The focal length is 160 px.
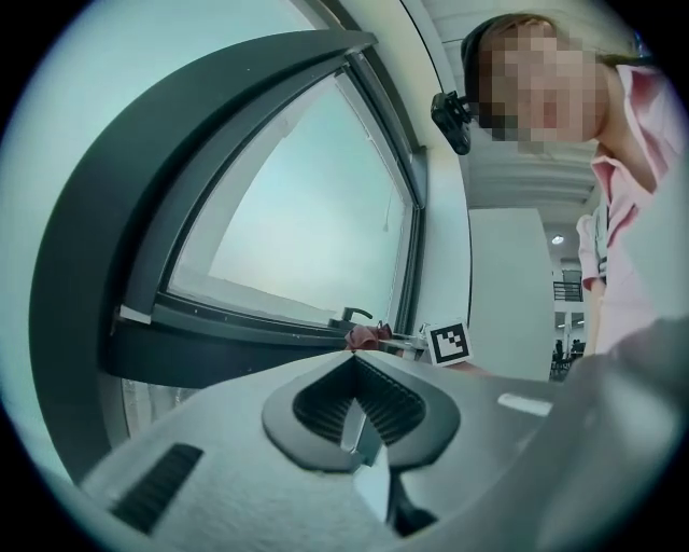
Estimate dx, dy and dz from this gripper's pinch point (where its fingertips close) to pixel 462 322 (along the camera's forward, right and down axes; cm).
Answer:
(10.8, 16.9, 2.6)

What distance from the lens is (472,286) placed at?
671 millimetres

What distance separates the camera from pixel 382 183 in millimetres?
666

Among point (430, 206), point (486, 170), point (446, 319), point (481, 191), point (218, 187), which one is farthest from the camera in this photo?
point (481, 191)

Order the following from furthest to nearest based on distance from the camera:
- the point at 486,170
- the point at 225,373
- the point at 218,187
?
the point at 486,170 → the point at 218,187 → the point at 225,373

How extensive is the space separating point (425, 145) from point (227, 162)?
1531 millimetres

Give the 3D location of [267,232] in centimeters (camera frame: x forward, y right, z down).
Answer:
(27.8, -15.0, -7.3)

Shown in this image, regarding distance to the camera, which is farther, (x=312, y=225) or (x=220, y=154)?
(x=312, y=225)

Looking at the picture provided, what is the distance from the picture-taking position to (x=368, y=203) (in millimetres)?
571

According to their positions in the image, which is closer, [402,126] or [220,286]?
[220,286]

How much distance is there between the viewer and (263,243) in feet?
0.898

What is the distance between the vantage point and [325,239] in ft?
1.322

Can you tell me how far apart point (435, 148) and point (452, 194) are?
572 mm

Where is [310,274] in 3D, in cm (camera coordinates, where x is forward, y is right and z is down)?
(36.8, -8.7, 0.6)

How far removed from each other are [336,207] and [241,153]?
26.4cm

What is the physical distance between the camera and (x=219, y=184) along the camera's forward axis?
196mm

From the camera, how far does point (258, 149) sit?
23.9cm

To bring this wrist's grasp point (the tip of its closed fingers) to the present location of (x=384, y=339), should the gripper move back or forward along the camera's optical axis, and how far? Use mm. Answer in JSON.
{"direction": "forward", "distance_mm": 178}

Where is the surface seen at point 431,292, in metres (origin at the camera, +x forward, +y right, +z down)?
(0.766, 0.414, 0.105)

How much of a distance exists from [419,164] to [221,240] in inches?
53.59

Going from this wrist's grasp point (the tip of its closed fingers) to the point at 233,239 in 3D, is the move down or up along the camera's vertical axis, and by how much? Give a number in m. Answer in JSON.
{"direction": "up", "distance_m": 0.105}

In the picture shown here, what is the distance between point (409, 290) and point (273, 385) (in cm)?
76.3

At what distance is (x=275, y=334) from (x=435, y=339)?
23.7 centimetres

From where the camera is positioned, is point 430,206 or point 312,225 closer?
point 312,225

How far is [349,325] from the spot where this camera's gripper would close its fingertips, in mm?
330

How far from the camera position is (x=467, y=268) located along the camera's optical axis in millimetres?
703

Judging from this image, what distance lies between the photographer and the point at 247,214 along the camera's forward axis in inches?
9.59
